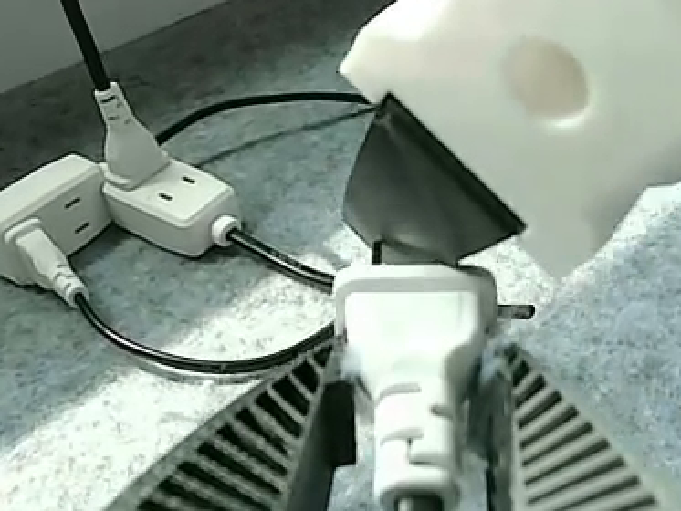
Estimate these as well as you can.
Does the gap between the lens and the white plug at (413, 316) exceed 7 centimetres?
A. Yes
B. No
A
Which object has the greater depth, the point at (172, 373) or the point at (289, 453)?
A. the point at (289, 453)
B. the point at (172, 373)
B
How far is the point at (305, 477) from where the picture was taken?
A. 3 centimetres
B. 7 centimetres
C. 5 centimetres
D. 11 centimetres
D
